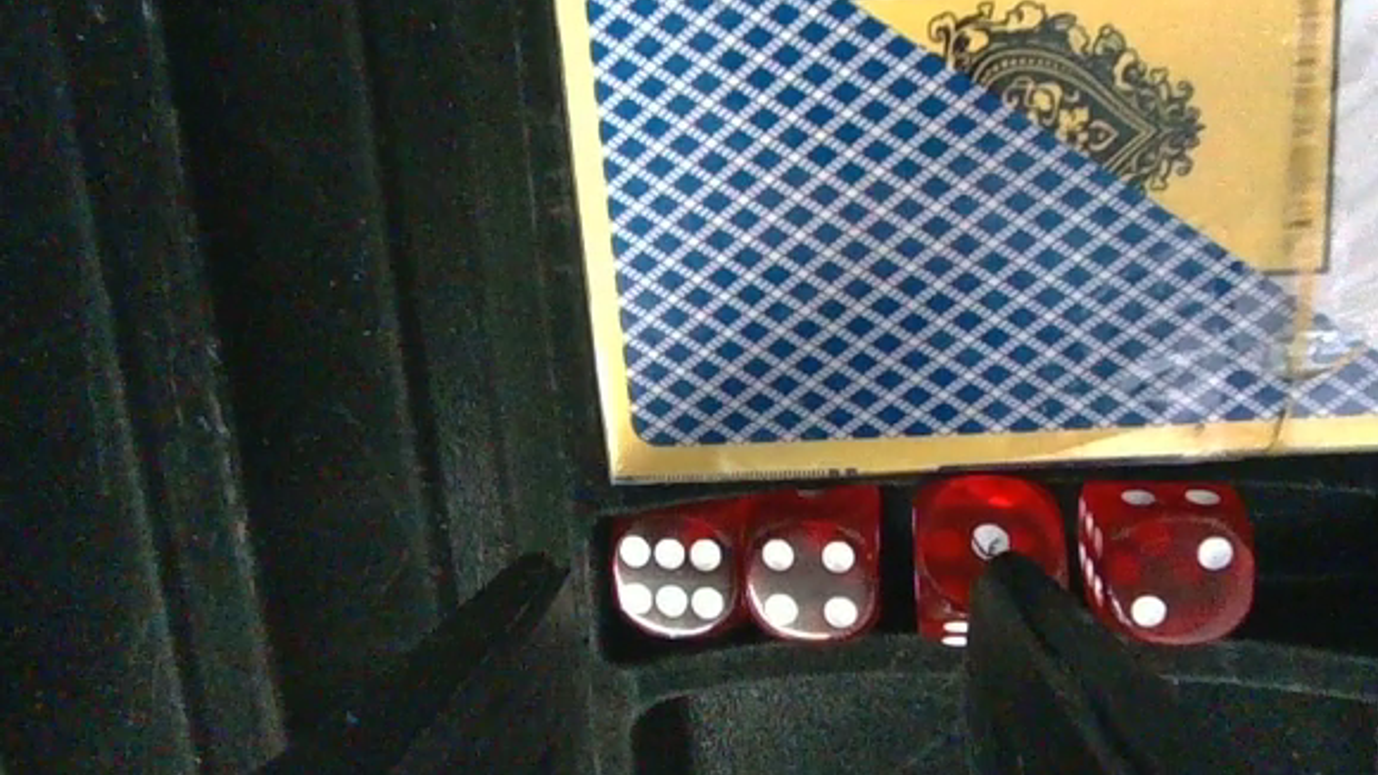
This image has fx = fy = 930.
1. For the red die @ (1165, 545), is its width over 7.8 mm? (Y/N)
Y
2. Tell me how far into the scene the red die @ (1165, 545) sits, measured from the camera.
103 mm or so.
